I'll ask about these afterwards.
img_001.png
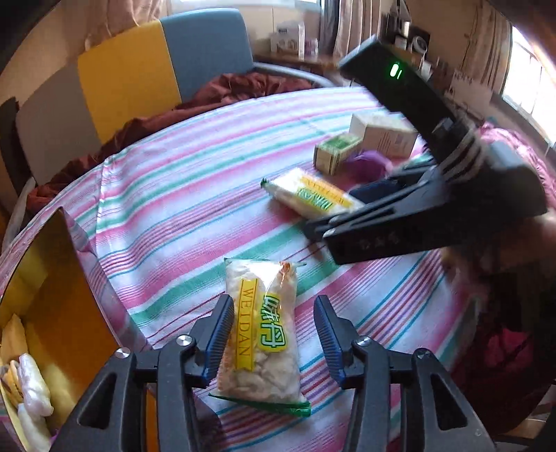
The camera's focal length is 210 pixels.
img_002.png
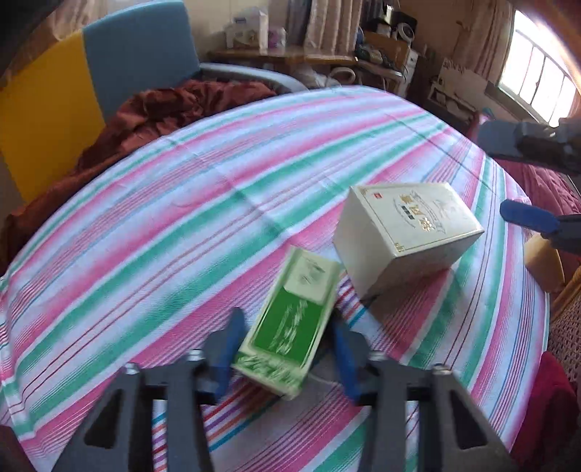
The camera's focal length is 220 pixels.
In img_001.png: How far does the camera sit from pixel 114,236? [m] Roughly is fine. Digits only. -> 0.20
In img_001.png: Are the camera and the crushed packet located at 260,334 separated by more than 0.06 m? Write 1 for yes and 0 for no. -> 1
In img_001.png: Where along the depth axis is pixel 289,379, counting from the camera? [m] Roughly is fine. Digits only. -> 0.10
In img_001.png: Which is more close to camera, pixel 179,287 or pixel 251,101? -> pixel 179,287
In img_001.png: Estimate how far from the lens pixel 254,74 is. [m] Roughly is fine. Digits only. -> 0.58
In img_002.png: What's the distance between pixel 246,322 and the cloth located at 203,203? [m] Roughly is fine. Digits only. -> 0.10
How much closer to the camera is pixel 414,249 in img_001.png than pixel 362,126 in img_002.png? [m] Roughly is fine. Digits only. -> 0.19
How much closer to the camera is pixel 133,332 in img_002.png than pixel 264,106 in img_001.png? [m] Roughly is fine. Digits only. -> 0.26
